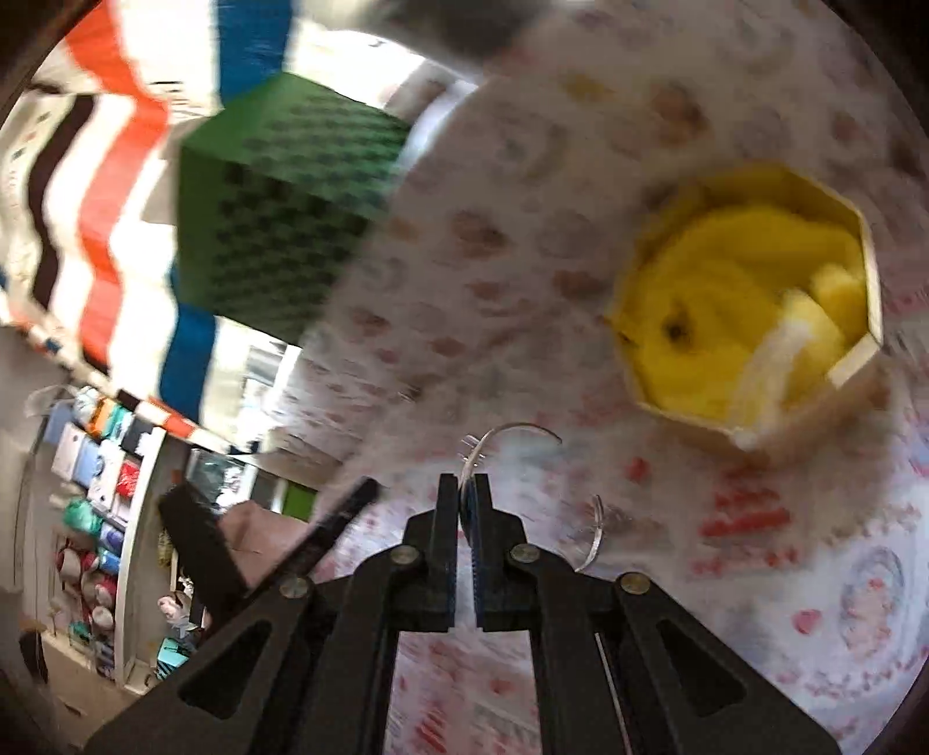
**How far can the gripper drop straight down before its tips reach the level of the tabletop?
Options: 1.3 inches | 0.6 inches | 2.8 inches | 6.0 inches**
2.8 inches

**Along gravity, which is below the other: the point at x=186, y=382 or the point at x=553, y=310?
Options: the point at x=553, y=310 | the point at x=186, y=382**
the point at x=553, y=310

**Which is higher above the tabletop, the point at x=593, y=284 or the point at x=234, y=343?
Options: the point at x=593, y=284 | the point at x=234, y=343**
the point at x=234, y=343

